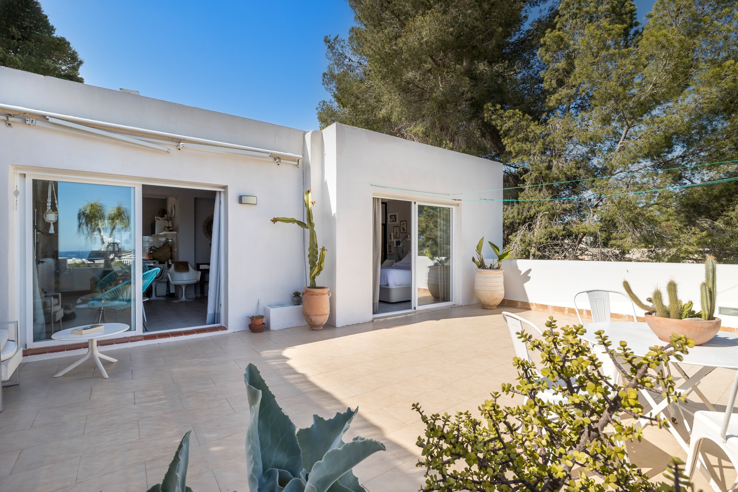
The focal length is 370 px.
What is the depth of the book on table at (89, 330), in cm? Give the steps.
Edges: (70, 333), (103, 325)
Physical span ~ 31.9 cm
Apparent span = sqrt((103 - 70)**2 + (333 - 325)**2) = 34 px
Depth = focal length * physical span / apparent span = 370 * 31.9 / 34 = 347.1 cm
